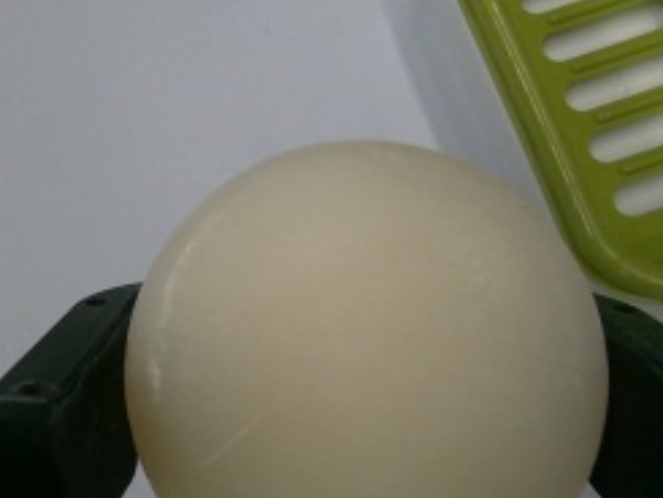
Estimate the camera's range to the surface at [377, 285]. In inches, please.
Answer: ~2.9 in.
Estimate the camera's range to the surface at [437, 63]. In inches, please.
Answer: ~7.7 in.
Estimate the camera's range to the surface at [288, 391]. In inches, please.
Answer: ~2.8 in.
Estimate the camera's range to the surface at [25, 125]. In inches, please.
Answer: ~7.7 in.
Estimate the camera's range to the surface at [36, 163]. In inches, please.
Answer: ~7.5 in.
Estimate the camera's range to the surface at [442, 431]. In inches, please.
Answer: ~2.8 in.
